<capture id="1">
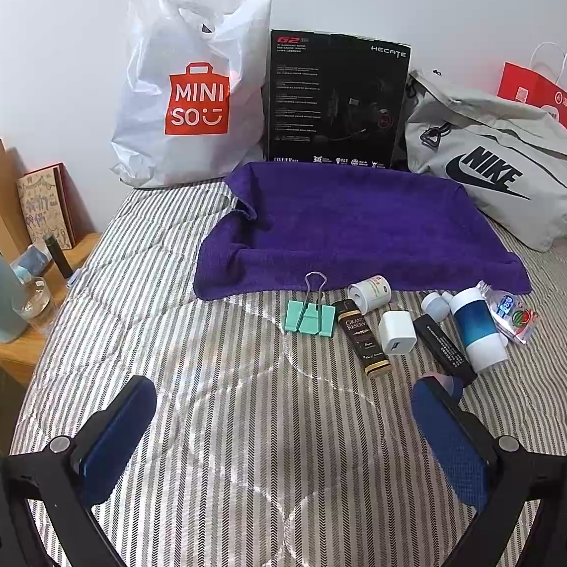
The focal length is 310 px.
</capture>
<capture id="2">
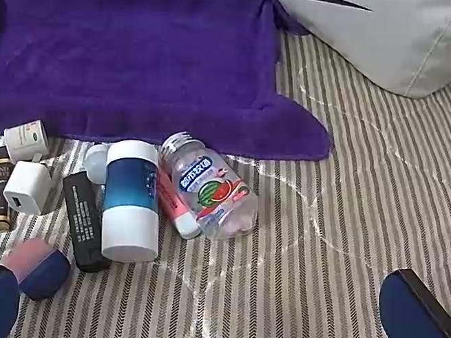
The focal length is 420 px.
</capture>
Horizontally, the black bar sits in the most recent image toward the left.
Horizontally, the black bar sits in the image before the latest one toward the right.
